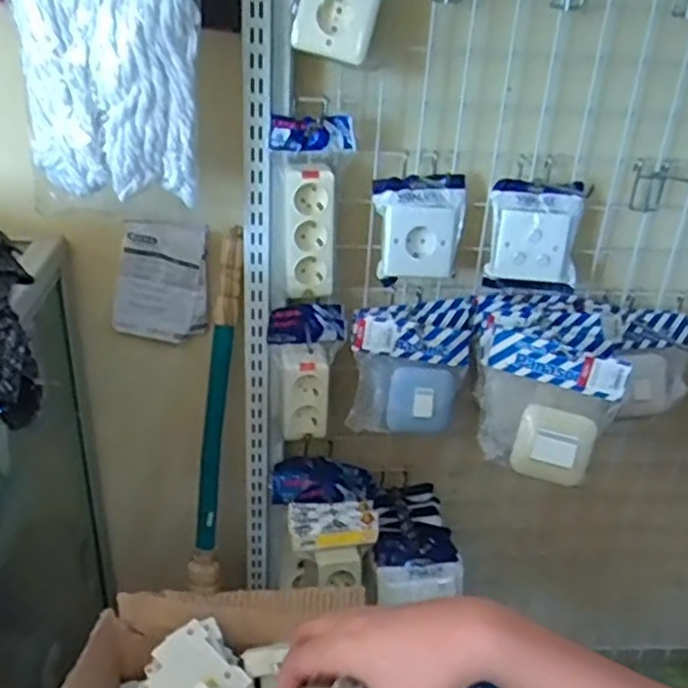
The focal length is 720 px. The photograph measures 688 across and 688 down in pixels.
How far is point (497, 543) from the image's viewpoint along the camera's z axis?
1.25m

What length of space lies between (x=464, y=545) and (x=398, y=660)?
0.91 m

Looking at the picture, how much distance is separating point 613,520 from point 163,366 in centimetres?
84.4

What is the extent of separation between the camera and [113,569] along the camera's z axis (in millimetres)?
1110

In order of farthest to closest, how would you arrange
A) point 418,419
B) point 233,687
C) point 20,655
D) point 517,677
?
point 20,655 → point 418,419 → point 233,687 → point 517,677

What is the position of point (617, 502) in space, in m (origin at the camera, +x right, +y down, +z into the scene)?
(0.483, 0.279, 1.278)

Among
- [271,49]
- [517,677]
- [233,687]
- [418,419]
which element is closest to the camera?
[517,677]

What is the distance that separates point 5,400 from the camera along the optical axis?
1.971 ft

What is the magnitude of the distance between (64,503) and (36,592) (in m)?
0.14

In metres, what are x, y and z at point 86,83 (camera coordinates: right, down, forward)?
(-0.258, -0.260, 0.723)

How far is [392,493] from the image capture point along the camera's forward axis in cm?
112.4

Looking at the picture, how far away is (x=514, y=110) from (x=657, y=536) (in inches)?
33.56

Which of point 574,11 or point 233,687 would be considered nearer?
point 233,687

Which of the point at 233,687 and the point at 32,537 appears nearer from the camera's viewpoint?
the point at 233,687

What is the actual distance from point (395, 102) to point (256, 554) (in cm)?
70.0

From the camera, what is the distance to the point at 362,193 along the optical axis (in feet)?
2.97

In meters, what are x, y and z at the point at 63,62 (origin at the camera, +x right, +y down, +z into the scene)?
(-0.277, -0.278, 0.717)

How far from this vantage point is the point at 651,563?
1.36m

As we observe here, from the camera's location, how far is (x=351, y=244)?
3.104 ft

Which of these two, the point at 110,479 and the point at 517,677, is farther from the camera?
the point at 110,479

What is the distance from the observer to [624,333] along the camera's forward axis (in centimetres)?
97.4

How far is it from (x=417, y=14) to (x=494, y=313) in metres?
0.36

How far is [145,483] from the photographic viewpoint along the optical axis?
42.54 inches
